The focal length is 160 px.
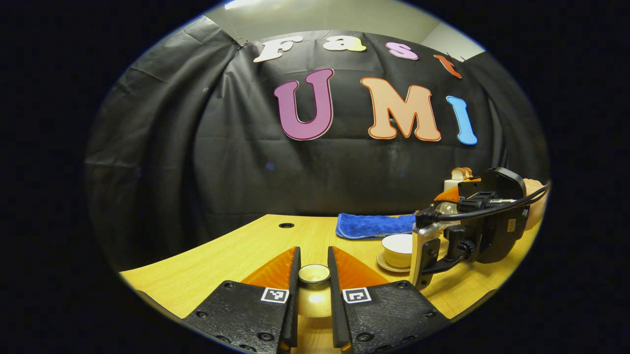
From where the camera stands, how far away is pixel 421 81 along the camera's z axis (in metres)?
0.455

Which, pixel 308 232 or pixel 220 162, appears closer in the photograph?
pixel 308 232

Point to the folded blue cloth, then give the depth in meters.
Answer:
[374, 226], 0.366 meters

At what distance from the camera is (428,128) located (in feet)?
1.548

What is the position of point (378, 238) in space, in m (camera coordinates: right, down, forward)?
(0.162, 0.168, 0.347)

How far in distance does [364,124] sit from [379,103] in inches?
4.55

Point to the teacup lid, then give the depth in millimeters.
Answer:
[314,275], 97 millimeters

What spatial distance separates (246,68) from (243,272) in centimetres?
97.0

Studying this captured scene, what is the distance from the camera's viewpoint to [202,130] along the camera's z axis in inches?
19.12

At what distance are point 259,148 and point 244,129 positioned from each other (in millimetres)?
128

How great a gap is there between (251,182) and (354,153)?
44.0 cm

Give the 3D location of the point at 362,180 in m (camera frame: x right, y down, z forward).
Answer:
(0.181, 0.002, 0.571)

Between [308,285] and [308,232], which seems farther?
[308,232]

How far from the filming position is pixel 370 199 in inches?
22.77

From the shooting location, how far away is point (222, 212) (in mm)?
560

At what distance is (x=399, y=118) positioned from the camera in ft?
1.596

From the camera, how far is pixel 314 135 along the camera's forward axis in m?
0.547

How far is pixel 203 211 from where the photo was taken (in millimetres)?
519

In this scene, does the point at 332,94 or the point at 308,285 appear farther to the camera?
the point at 332,94
